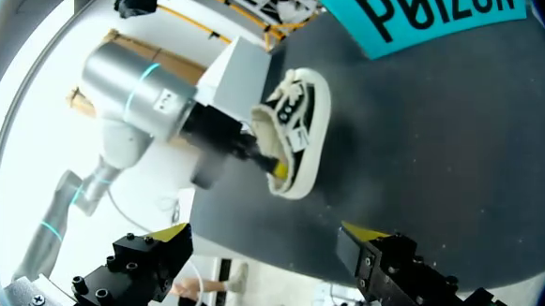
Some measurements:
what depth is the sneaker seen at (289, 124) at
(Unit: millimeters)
312mm.

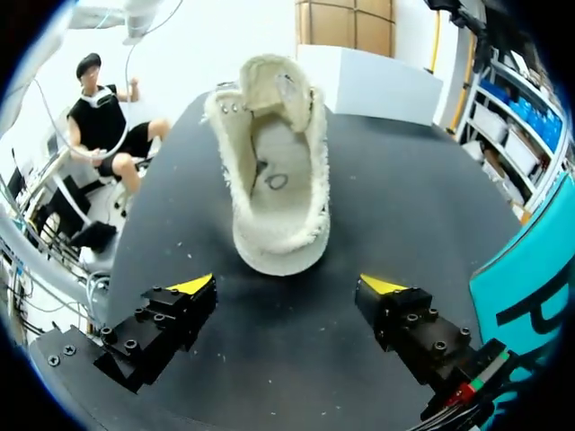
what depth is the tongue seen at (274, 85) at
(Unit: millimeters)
164mm.

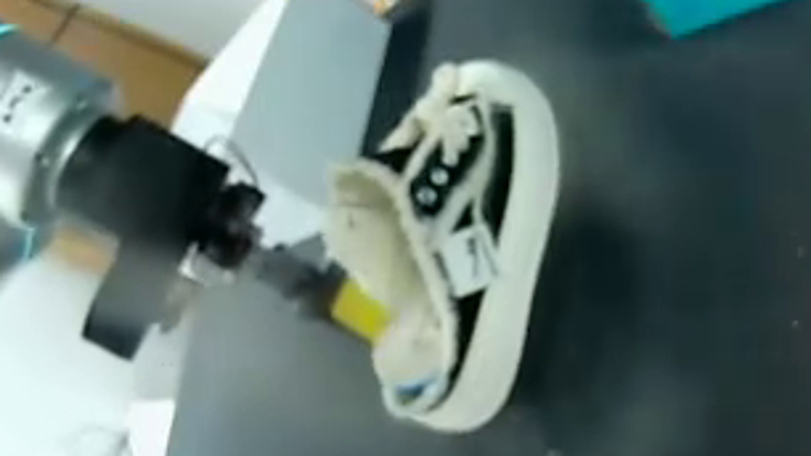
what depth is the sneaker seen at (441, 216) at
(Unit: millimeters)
313mm.

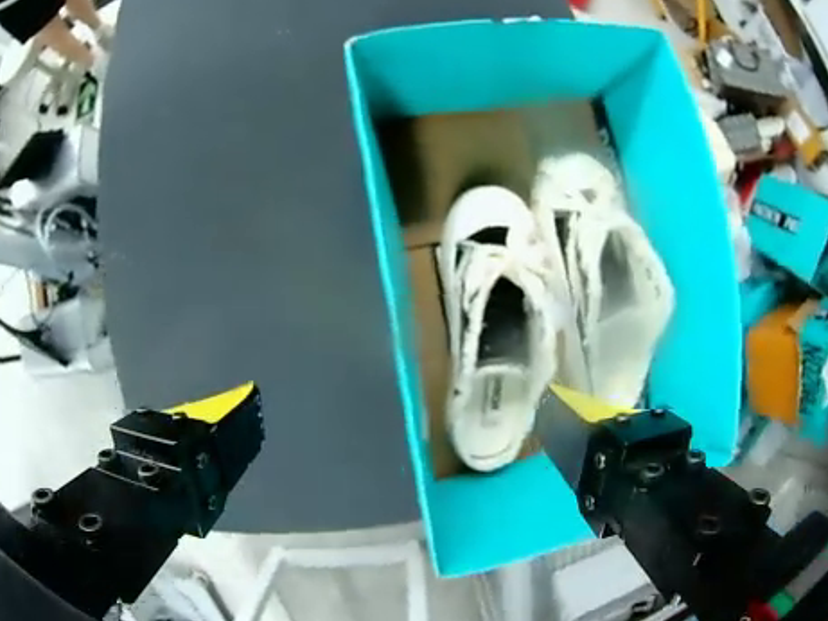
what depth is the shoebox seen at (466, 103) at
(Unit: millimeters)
362mm.

